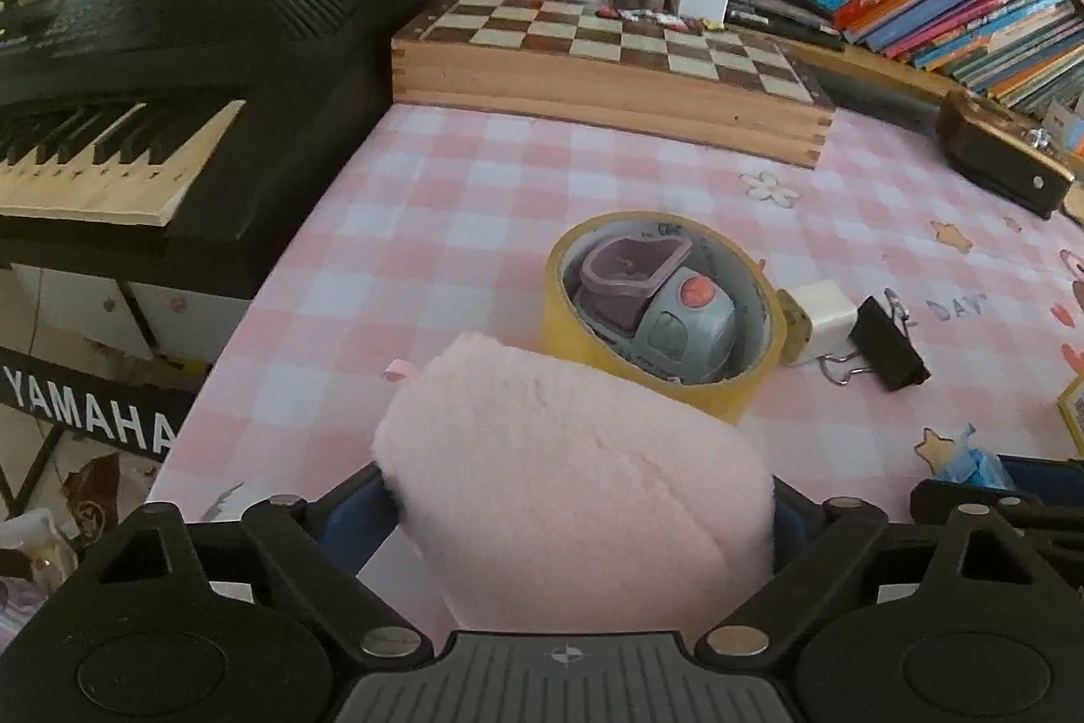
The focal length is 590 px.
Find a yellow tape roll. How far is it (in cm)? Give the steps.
Pixel: (565, 336)
Edges: (547, 260), (781, 348)
Span in the image = √((781 − 547)² + (348 − 260)²) = 250 px
Physical span ≈ 8.2 cm
Depth = focal length × physical span ÷ span in the image = 590 × 8.2 ÷ 250 = 19.4 cm
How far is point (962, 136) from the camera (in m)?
0.39
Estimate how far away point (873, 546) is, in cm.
8.0
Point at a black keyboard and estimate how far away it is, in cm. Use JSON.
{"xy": [160, 126], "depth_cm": 29.1}
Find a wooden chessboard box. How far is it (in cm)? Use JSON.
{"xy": [507, 55], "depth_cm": 32.9}
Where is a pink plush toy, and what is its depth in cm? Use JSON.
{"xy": [565, 497], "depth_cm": 10.9}
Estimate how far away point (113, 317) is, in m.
0.82
